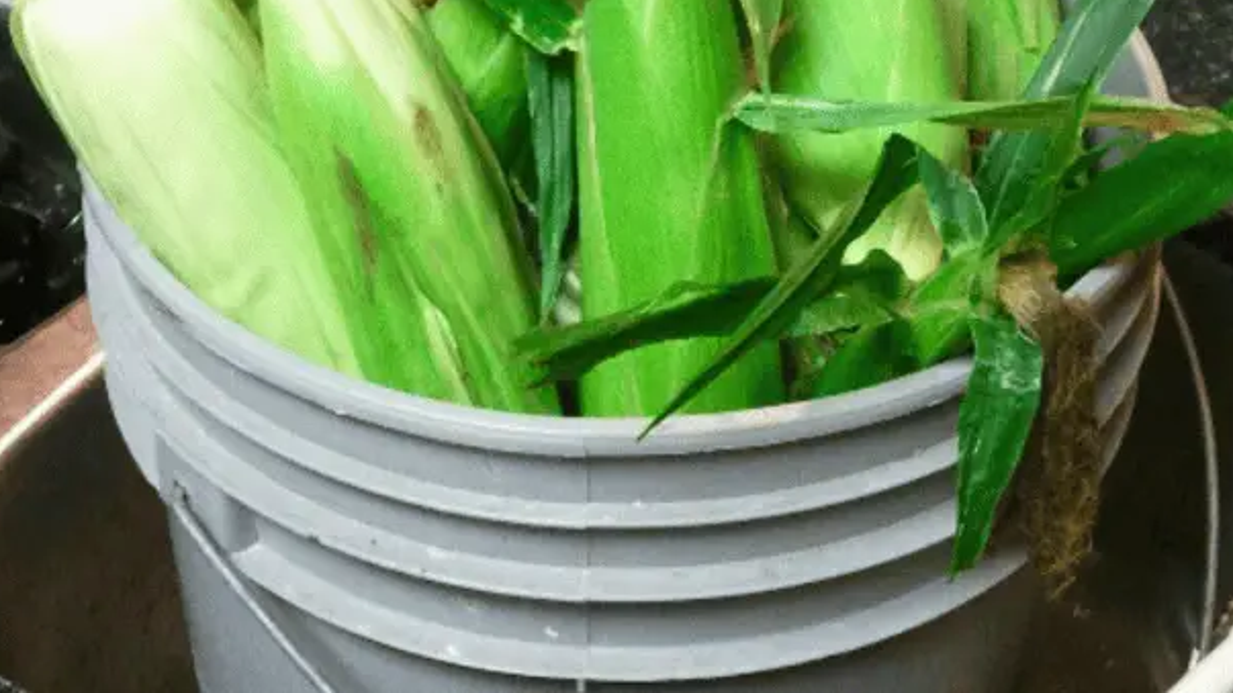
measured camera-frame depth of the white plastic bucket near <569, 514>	82.7 centimeters
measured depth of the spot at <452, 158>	88.9 centimeters
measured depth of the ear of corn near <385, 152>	87.6 centimeters
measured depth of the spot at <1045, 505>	87.2 centimeters
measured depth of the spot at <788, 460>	83.2 centimeters
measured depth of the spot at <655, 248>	87.4 centimeters
